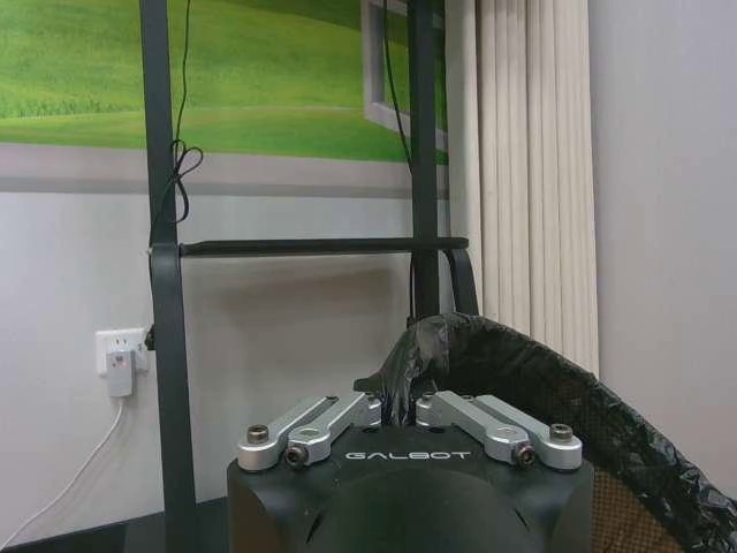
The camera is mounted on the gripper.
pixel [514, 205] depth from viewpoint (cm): 103
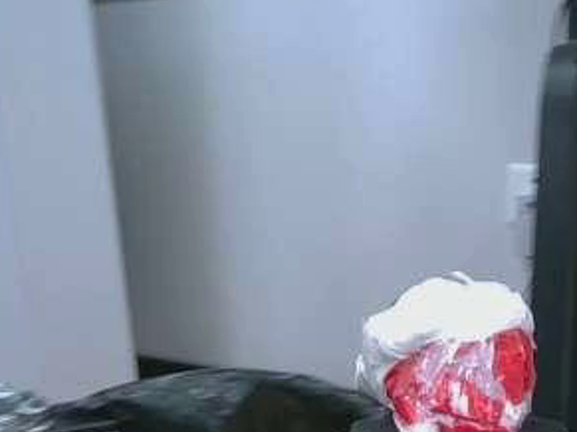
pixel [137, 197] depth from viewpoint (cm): 143
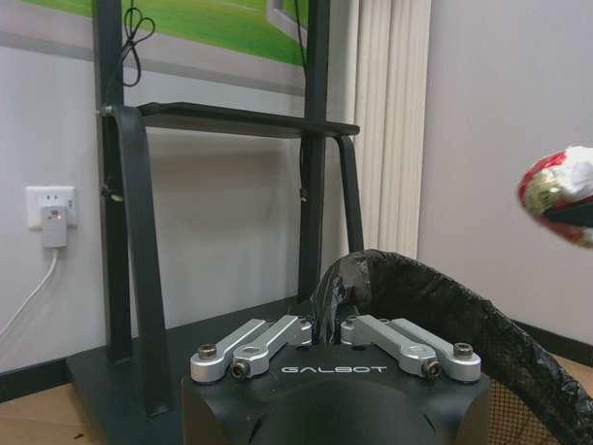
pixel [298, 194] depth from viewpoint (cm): 119
